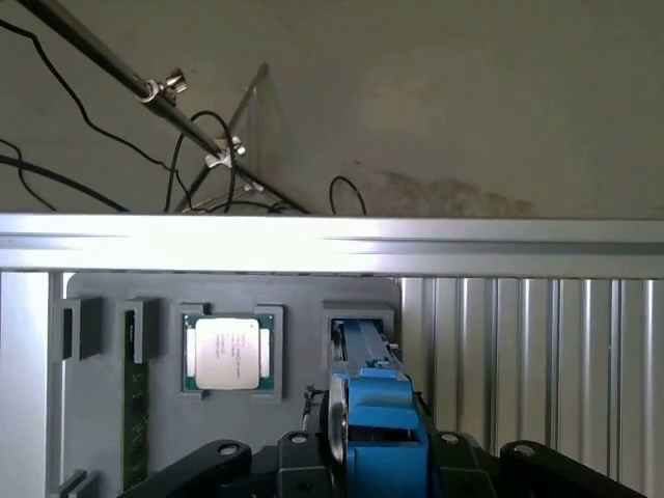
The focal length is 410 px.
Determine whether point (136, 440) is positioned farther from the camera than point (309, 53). No
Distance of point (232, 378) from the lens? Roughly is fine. Roughly 24 centimeters
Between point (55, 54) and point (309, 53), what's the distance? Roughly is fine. Roughly 70 centimeters
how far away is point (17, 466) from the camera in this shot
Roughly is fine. Roughly 26 centimeters
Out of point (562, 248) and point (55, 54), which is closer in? Point (562, 248)
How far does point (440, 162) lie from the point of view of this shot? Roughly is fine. Roughly 112 centimeters
